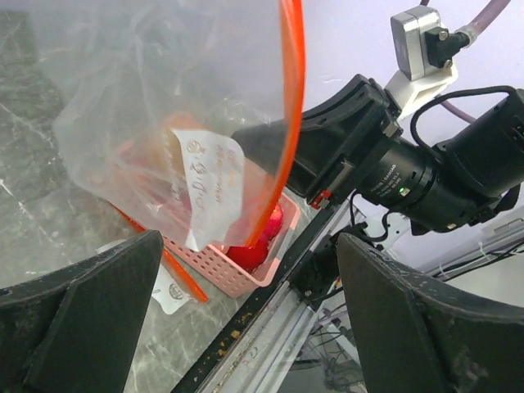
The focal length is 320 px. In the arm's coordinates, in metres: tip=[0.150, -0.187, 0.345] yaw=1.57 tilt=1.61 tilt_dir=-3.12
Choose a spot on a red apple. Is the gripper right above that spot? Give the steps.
Red apple: at (273, 227)
Spot straight below the gripper: (96, 383)
Error right in the picture ≈ 0.199 m
Error up in the picture ≈ 0.265 m
Picture right, in the arm's axes = (cos(yaw), sin(yaw)) = (cos(1.57), sin(1.57)) = (0.001, 1.000)
Picture up, in the arm's axes = (-sin(yaw), cos(yaw)) = (-1.000, 0.001)
Move = error right · picture right + error up · picture up = 0.199 · (0.001, 1.000) + 0.265 · (-1.000, 0.001) = (-0.265, 0.199) m
New position = tip + move = (0.150, -0.187) + (-0.265, 0.199) = (-0.115, 0.012) m
Length of the move = √((-0.265)² + 0.199²) = 0.331 m
Lined up (within 0.02 m)? 0.331 ≥ 0.02, so no
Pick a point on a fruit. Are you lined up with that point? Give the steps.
Fruit: at (248, 258)
Spot straight below the gripper: (96, 383)
Error right in the picture ≈ 0.156 m
Error up in the picture ≈ 0.191 m
Picture right, in the arm's axes = (cos(yaw), sin(yaw)) = (cos(1.57), sin(1.57)) = (0.001, 1.000)
Picture up, in the arm's axes = (-sin(yaw), cos(yaw)) = (-1.000, 0.001)
Move = error right · picture right + error up · picture up = 0.156 · (0.001, 1.000) + 0.191 · (-1.000, 0.001) = (-0.191, 0.156) m
New position = tip + move = (0.150, -0.187) + (-0.191, 0.156) = (-0.041, -0.031) m
Length of the move = √((-0.191)² + 0.156²) = 0.247 m
Lined up (within 0.02 m)? 0.247 ≥ 0.02, so no
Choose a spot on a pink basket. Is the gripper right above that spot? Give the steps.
Pink basket: at (210, 262)
Spot straight below the gripper: (96, 383)
Error right in the picture ≈ 0.095 m
Error up in the picture ≈ 0.166 m
Picture right, in the arm's axes = (cos(yaw), sin(yaw)) = (cos(1.57), sin(1.57)) = (0.001, 1.000)
Picture up, in the arm's axes = (-sin(yaw), cos(yaw)) = (-1.000, 0.001)
Move = error right · picture right + error up · picture up = 0.095 · (0.001, 1.000) + 0.166 · (-1.000, 0.001) = (-0.166, 0.095) m
New position = tip + move = (0.150, -0.187) + (-0.166, 0.095) = (-0.016, -0.092) m
Length of the move = √((-0.166)² + 0.095²) = 0.191 m
Lined up (within 0.02 m)? 0.191 ≥ 0.02, so no
